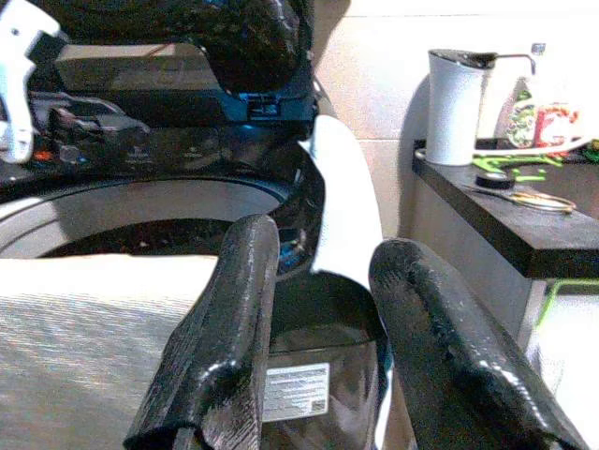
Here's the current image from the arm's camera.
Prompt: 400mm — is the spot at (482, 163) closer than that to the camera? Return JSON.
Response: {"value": false}

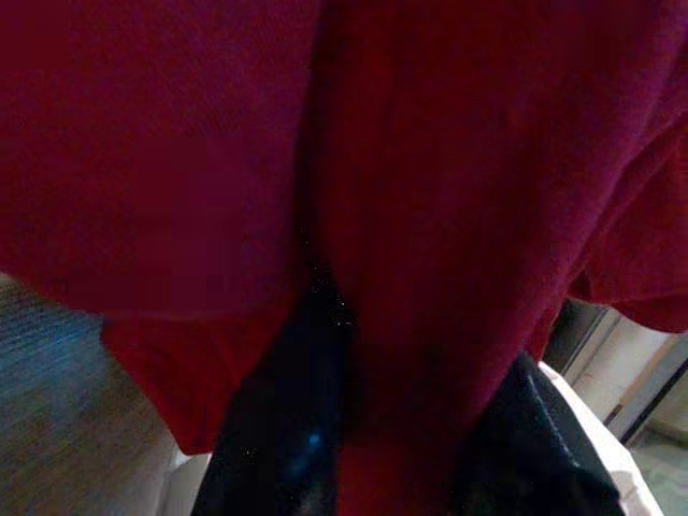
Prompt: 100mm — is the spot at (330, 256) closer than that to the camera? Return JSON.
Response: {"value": true}

